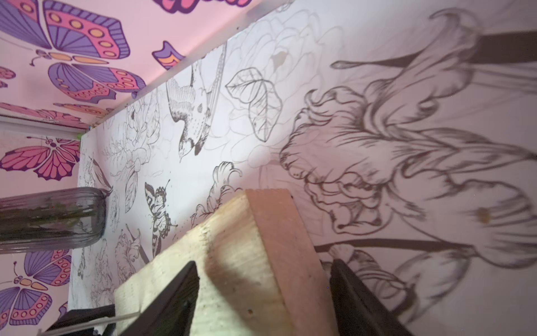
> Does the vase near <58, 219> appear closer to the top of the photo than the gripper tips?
Yes.
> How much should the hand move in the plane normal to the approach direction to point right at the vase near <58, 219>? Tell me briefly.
The gripper should go 13.2 in left and 4.8 in down.
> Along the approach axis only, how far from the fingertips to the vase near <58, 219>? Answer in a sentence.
The approach depth from the fingertips to the vase near <58, 219> is about 6.7 in.
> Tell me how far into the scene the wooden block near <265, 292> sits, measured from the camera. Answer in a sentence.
The distance from the camera to the wooden block near <265, 292> is 3.0 in.
